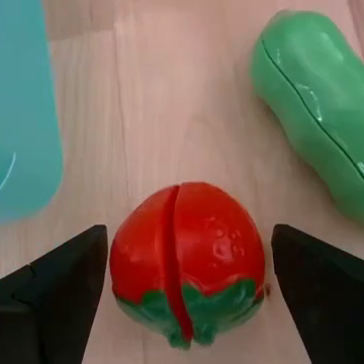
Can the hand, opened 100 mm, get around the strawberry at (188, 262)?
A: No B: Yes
B
